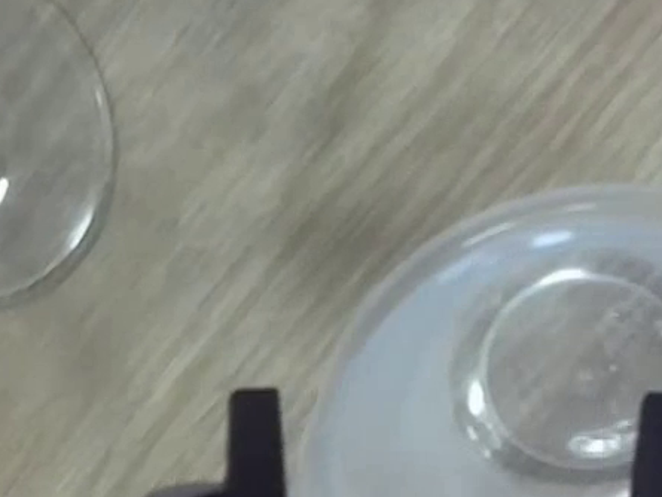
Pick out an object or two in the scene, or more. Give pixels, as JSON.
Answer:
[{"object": "clear plastic bowl", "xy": [583, 363]}]

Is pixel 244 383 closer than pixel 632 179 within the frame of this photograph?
No

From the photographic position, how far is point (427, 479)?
22.7cm

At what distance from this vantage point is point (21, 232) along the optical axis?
0.788 feet

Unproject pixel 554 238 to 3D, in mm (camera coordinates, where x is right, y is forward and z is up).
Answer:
(43, 218, 2)

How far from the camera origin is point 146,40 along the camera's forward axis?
22.8 cm

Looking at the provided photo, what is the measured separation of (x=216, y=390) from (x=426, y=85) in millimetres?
81

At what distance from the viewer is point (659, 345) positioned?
0.707 ft

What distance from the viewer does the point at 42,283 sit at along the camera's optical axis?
0.243 meters

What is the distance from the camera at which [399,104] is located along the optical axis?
22.3 cm

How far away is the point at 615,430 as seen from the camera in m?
0.222

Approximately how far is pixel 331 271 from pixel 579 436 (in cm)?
6.1

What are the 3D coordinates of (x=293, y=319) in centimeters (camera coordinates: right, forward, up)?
(-0.8, 23.6, -1.5)

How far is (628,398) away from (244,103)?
98mm

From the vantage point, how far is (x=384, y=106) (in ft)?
0.732

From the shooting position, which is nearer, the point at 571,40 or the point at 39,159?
the point at 571,40
